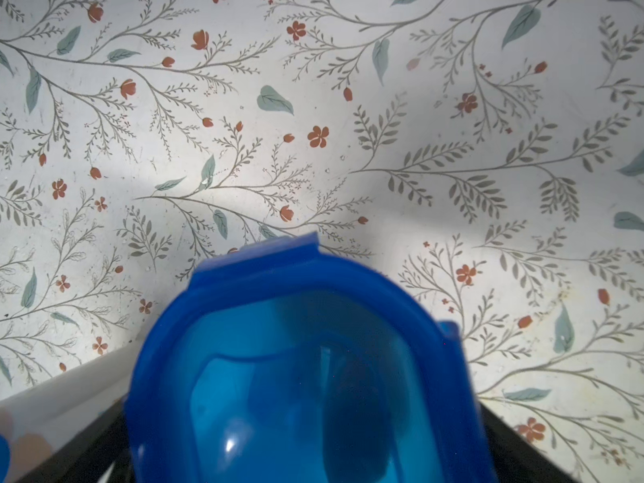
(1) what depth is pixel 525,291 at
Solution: 20.2 centimetres.
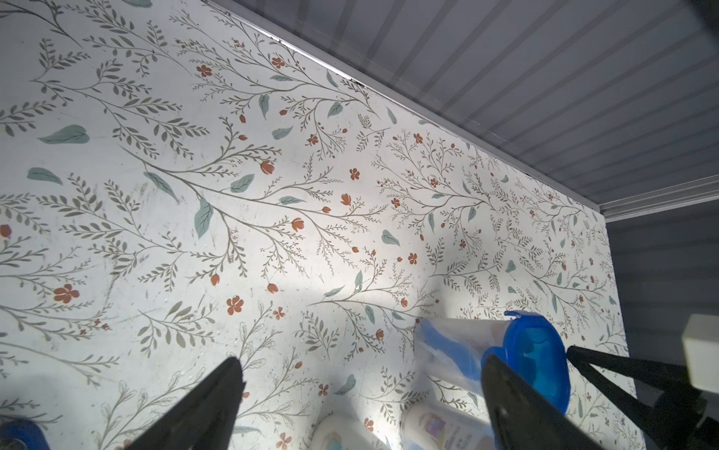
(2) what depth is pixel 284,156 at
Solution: 31.6 centimetres.
